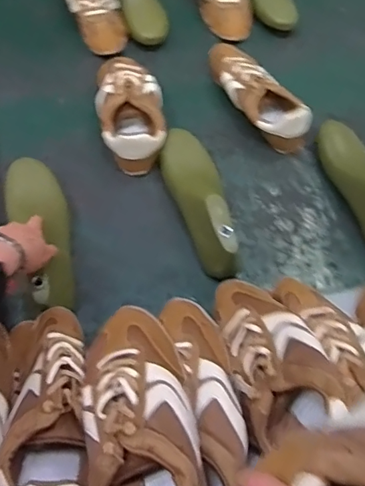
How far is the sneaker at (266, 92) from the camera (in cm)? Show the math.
Opposite edges: (208, 53), (304, 140)
Real size across the line of sight ≈ 23.0 cm
Size in the image = √((304 − 208)² + (140 − 53)²) = 130 px
Focal length ≈ 500 px
Distance = focal length × real size / size in the image = 500 × 23.0 / 130 = 88.5 cm
